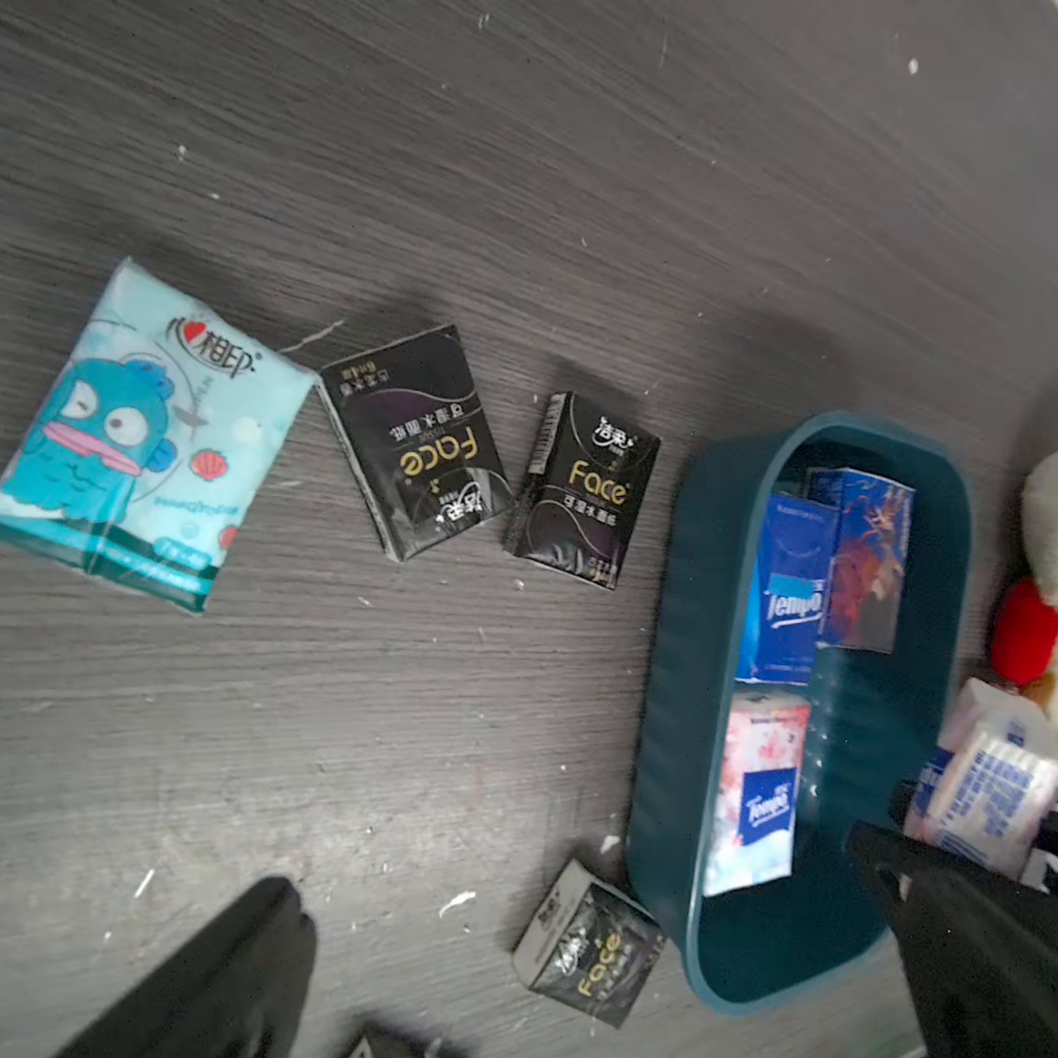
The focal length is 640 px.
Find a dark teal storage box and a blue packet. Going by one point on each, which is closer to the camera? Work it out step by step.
Dark teal storage box: pixel (765, 938), depth ≈ 31.1 cm
Blue packet: pixel (160, 427), depth ≈ 16.8 cm
Comparison: 16.8 < 31.1
Closer to the camera: blue packet
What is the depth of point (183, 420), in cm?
17.0
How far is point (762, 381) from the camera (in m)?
0.32
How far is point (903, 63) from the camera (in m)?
0.35
